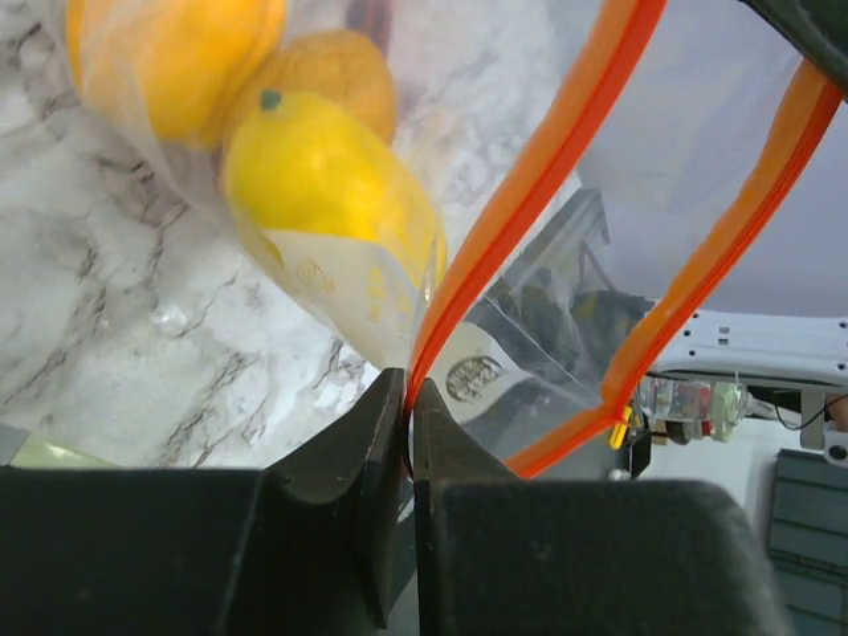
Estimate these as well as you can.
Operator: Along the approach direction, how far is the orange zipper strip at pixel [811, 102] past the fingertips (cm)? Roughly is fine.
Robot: 3 cm forward.
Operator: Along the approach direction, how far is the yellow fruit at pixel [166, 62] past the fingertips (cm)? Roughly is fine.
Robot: 12 cm forward.
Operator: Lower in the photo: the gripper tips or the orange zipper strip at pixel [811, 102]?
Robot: In the photo, the gripper tips appear lower than the orange zipper strip at pixel [811, 102].
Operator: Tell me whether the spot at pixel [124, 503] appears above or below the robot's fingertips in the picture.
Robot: The spot at pixel [124, 503] appears below the robot's fingertips in the picture.
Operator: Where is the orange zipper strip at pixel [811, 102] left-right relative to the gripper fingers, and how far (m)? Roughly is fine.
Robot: It comes to 0.09 m right.
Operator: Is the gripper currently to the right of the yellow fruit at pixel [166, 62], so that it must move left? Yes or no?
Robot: yes
